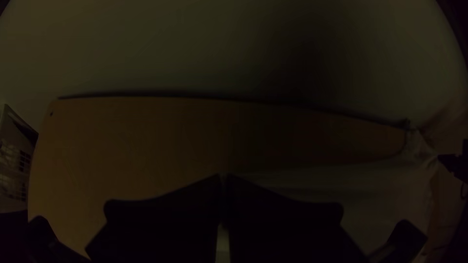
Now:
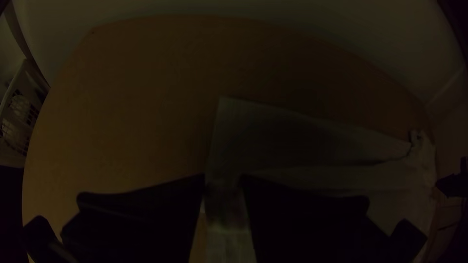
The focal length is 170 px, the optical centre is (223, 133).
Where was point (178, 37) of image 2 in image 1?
[145, 163]
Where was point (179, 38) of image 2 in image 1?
[147, 166]
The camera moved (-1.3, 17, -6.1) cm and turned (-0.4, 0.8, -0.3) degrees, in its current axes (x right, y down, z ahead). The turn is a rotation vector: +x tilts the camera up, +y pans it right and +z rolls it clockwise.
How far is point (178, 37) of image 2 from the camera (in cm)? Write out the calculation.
In image 1: (145, 163)
Lens distortion: too large to triangulate
Depth ≈ 21.2 cm
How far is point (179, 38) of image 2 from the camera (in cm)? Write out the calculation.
In image 1: (147, 166)
Lens distortion: too large to triangulate
Depth ≈ 21.2 cm
